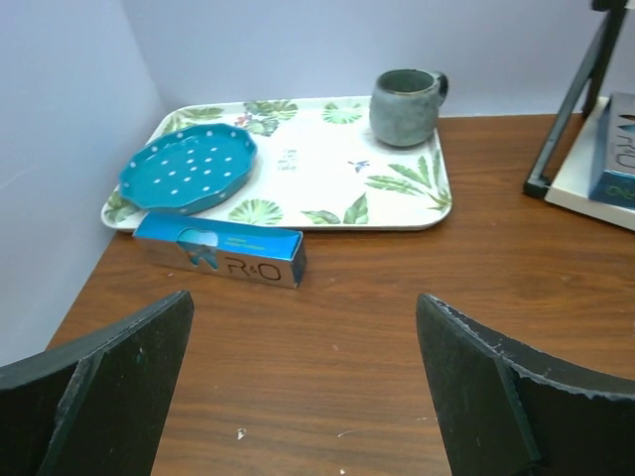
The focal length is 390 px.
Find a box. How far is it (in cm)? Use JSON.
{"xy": [265, 255], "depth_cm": 38.5}
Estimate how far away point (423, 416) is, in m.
0.31
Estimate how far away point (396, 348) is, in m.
0.35
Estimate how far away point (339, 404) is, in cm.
32.6
